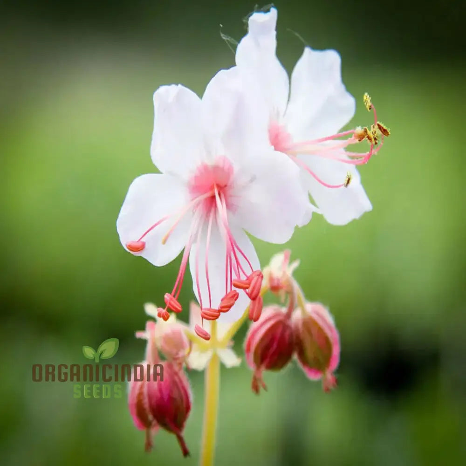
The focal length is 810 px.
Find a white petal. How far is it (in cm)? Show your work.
Pixel: (264, 60)
Edges: (253, 14), (278, 116)
Size in pixels = sqrt((278 - 253)^2 + (116 - 14)^2) = 105 px
Actual size: about 1.2 cm
Depth = focal length * actual size / size in pixels = 810 * 1.2 / 105 = 9.3 cm
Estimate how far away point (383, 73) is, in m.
0.14
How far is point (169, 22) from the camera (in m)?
0.13
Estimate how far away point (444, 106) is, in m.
0.14
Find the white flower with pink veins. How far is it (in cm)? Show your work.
Pixel: (211, 195)
Edges: (206, 337), (221, 71)
Size in pixels = sqrt((221 - 206)^2 + (337 - 71)^2) = 266 px
Actual size: about 3.0 cm
Depth = focal length * actual size / size in pixels = 810 * 3.0 / 266 = 9.1 cm
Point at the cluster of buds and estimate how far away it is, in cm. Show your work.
Pixel: (292, 332)
Edges: (274, 256), (325, 390)
Size in pixels = sqrt((325 - 274)^2 + (390 - 256)^2) = 143 px
Actual size: about 1.9 cm
Depth = focal length * actual size / size in pixels = 810 * 1.9 / 143 = 10.8 cm
